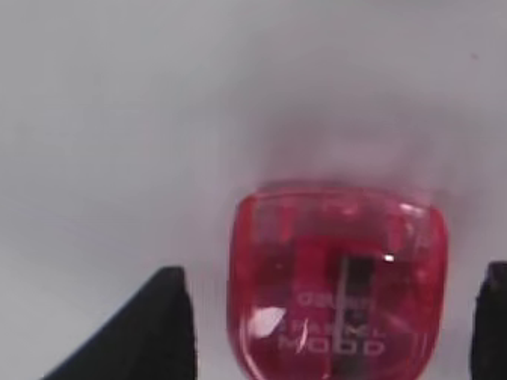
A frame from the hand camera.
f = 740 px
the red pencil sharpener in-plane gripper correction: 1 mm to the right, then 2 mm down.
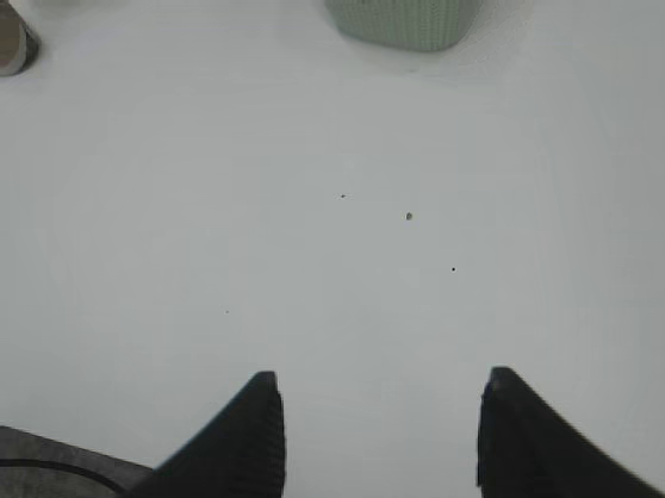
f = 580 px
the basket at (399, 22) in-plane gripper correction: 27 mm to the right, then 53 mm up.
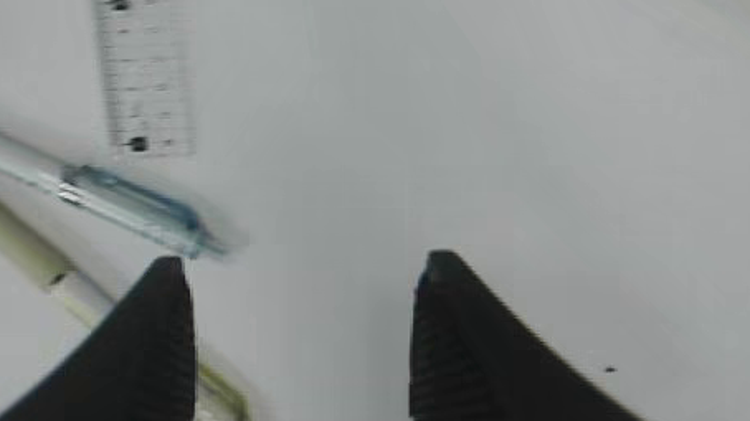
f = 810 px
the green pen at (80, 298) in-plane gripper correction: 73 mm to the left, then 103 mm down.
